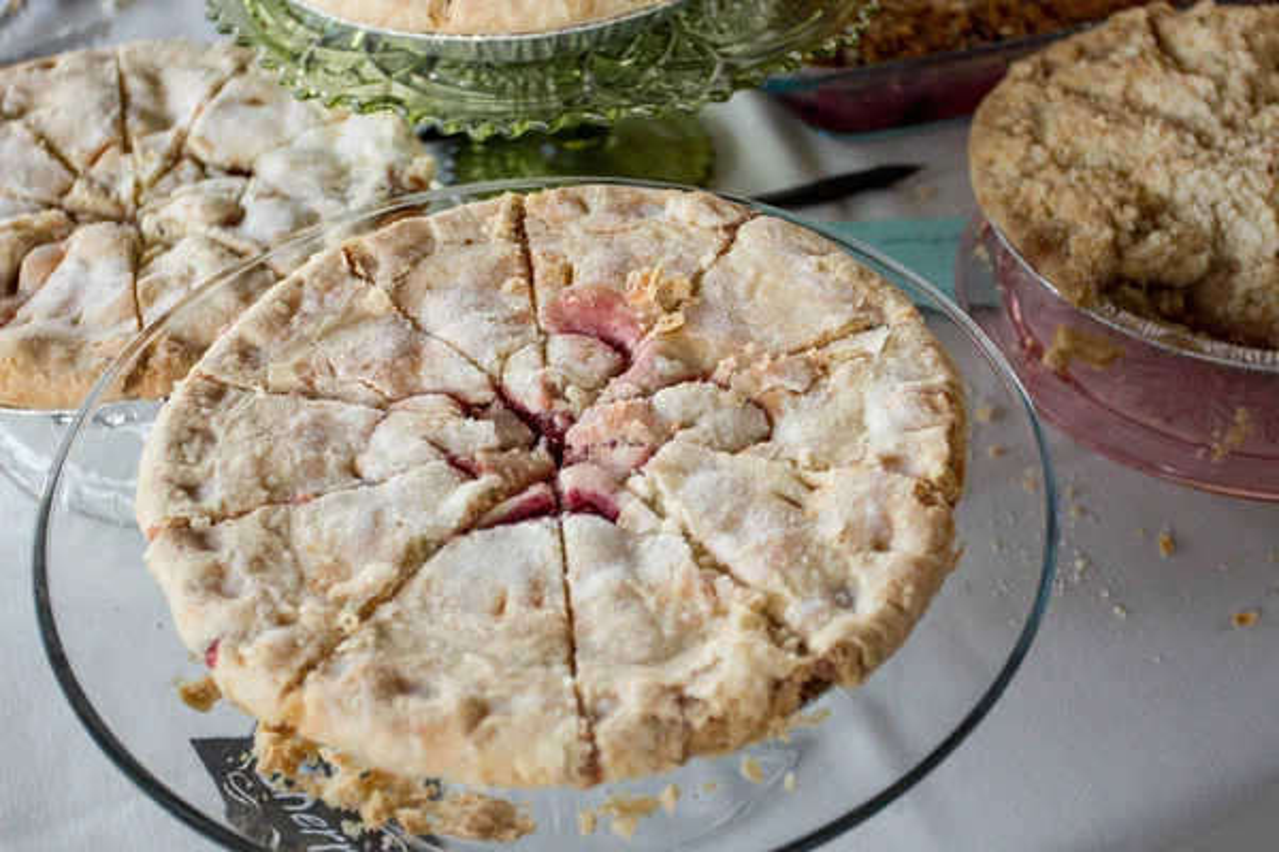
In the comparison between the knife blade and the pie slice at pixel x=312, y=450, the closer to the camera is the pie slice.
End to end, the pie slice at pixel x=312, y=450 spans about 10.9 cm.
